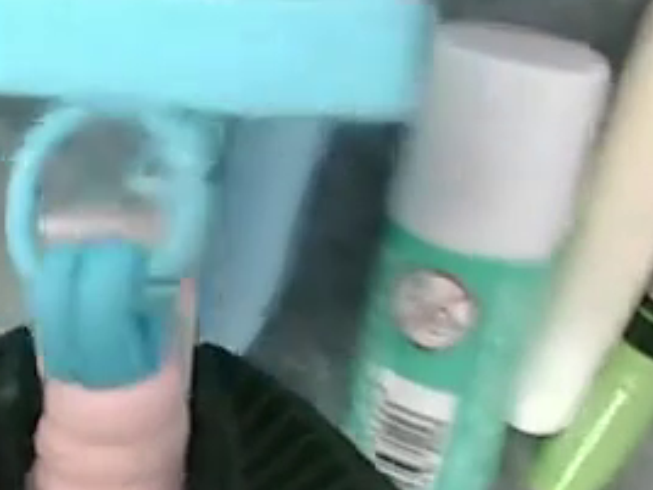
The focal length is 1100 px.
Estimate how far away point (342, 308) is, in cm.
15.5
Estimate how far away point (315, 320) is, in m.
0.156
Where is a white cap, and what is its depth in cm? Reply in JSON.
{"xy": [488, 176], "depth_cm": 13.9}
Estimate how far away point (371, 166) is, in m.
0.148
